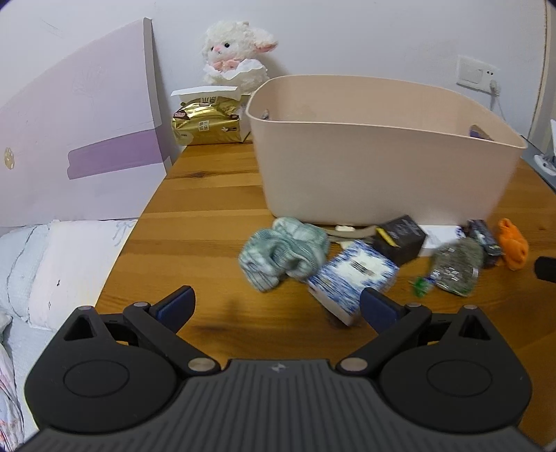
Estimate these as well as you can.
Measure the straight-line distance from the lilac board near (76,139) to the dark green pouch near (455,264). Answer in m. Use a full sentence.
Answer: The estimated distance from the dark green pouch near (455,264) to the lilac board near (76,139) is 0.875 meters.
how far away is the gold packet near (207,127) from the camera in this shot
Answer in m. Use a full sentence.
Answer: The camera is separated from the gold packet near (207,127) by 0.421 meters.
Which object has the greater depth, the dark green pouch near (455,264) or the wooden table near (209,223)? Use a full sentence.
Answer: Comparing the dark green pouch near (455,264) with the wooden table near (209,223), the object at greater depth is the wooden table.
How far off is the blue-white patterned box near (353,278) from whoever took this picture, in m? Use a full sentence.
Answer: The estimated depth of the blue-white patterned box near (353,278) from the camera is 0.196 meters.
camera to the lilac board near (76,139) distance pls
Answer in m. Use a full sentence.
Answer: The distance from the camera to the lilac board near (76,139) comes out to 0.551 meters.
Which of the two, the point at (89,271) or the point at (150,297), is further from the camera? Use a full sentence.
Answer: Between the point at (89,271) and the point at (150,297), the object deeper in the scene is the point at (89,271).
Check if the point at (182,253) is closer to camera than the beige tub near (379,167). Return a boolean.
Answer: False
